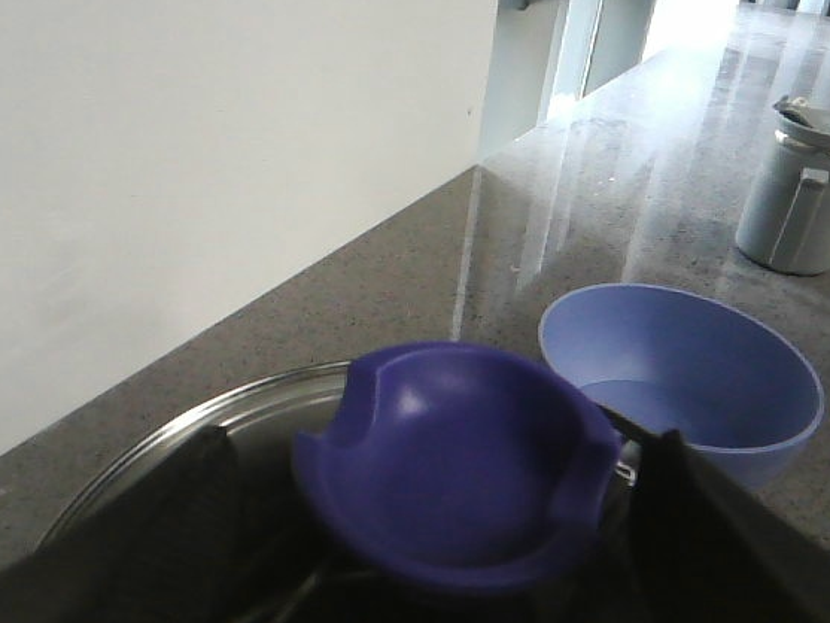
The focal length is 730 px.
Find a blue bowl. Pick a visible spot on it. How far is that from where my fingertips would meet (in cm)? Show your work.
Where the fingertips would meet: pixel (439, 481), depth ≈ 11.6 cm
Blue bowl: pixel (459, 470), depth ≈ 13.4 cm
Forward = object depth − fingertip depth = 13.4 − 11.6 = 1.8 cm
Right of the fingertips ≈ 0.4 cm
Down from the fingertips ≈ 0.3 cm
Total distance = √(forward² + right² + down²) = √(1.8² + 0.4² + 0.3²) = 1.9 cm
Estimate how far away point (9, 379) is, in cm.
35.6
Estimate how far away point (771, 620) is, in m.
0.07
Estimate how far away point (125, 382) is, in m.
0.42
